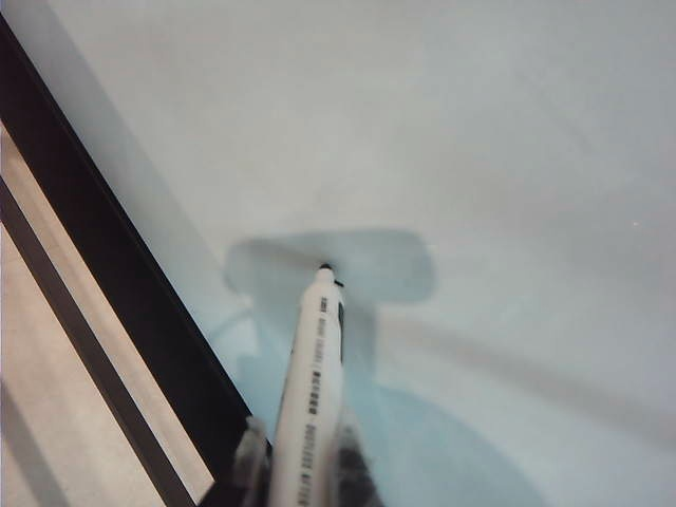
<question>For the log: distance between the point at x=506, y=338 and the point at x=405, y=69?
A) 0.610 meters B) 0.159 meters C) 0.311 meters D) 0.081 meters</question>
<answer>D</answer>
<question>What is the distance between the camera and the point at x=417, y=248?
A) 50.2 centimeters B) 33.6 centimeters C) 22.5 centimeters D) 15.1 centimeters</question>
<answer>D</answer>
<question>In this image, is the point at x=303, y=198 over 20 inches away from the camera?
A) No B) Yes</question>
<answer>A</answer>
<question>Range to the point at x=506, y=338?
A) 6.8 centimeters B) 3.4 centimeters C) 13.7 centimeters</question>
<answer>C</answer>
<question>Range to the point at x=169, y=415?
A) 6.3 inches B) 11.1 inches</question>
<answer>B</answer>
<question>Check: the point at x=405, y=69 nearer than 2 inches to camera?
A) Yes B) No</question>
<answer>B</answer>
